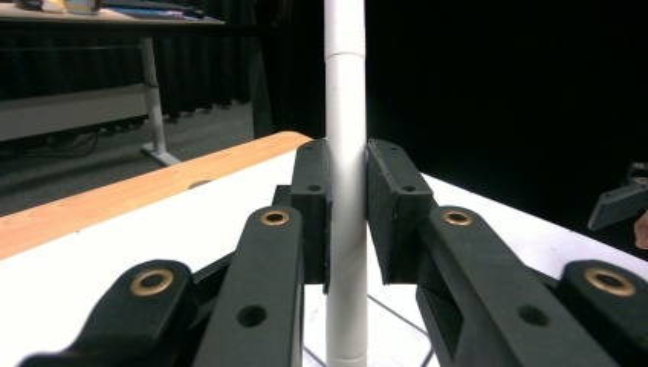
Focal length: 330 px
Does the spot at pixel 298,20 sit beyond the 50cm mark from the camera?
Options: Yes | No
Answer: Yes
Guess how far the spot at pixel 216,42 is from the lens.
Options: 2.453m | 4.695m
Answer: 2.453m
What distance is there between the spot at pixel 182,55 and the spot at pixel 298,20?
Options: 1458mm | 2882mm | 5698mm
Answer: 1458mm
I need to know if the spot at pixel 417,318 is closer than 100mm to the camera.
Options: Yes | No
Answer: No
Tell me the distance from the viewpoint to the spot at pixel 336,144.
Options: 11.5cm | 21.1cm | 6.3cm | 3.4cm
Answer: 11.5cm
